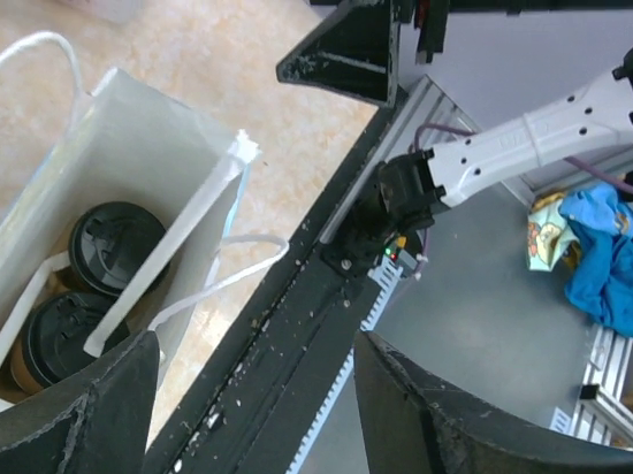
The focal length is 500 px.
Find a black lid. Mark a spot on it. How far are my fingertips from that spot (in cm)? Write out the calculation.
Where the fingertips would meet: pixel (254, 341), depth ≈ 14.9 cm
Black lid: pixel (115, 236), depth ≈ 43.5 cm
Forward = object depth - fingertip depth = 43.5 - 14.9 = 28.6 cm
Right of the fingertips ≈ -12.1 cm
Down from the fingertips ≈ -5.4 cm
Total distance = sqrt(forward^2 + right^2 + down^2) = sqrt(28.6^2 + (-12.1)^2 + (-5.4)^2) = 31.5 cm
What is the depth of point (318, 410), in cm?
60.7
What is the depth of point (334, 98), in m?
0.75
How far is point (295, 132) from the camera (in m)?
0.70
